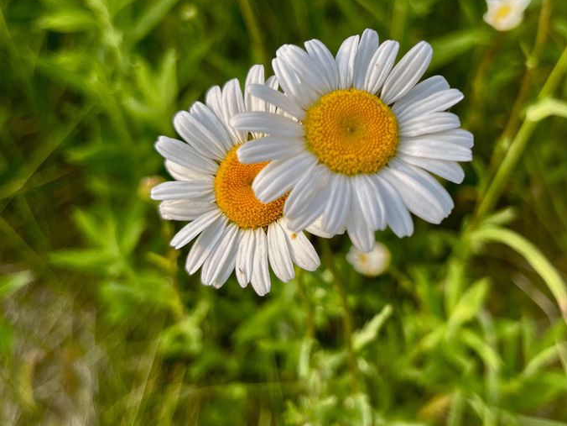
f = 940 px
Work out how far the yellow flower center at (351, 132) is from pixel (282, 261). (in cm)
3.1 centimetres.
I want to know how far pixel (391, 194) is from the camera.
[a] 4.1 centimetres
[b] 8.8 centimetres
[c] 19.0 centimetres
[c]
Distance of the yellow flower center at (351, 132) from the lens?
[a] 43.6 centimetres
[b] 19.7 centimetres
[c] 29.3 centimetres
[b]
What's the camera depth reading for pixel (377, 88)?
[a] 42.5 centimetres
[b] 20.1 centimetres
[b]
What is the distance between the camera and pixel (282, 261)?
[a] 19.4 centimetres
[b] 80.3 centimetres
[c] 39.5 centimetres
[a]
